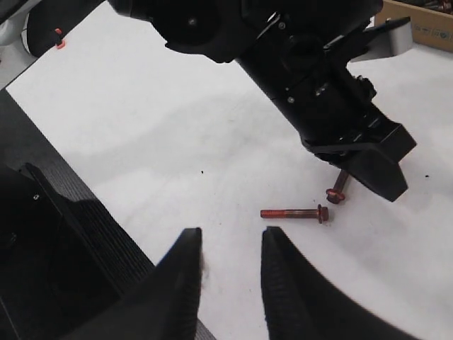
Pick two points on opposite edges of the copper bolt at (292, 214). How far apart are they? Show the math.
True size ≈ 7.3 cm
Endpoints: (260, 214), (328, 214)
Size in pixels = 328 - 260 = 68 px
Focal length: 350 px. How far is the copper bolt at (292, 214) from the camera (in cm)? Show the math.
Distance from the camera = focal length · true size / size in pixels = 350 · 7.3 / 68 = 37.6 cm
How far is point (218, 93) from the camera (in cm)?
49.6
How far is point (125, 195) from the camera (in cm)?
46.0
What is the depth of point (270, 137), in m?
0.44
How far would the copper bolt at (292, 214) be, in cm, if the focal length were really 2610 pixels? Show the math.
Distance from the camera = focal length · true size / size in pixels = 2610 · 7.3 / 68 = 280.2 cm
